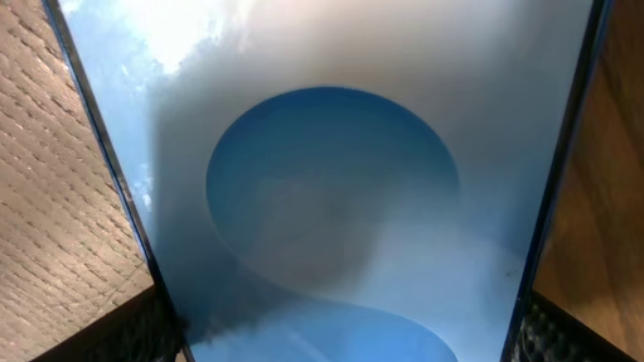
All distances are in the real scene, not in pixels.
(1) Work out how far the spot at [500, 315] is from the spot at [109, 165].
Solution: About 0.083 metres.
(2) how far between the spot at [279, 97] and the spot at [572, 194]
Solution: About 0.061 metres.
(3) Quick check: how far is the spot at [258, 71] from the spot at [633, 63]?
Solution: About 0.061 metres.
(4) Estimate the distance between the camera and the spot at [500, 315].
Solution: About 0.086 metres.
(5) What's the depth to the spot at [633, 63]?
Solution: About 0.063 metres.
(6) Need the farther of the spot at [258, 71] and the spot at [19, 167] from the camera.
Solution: The spot at [19, 167].
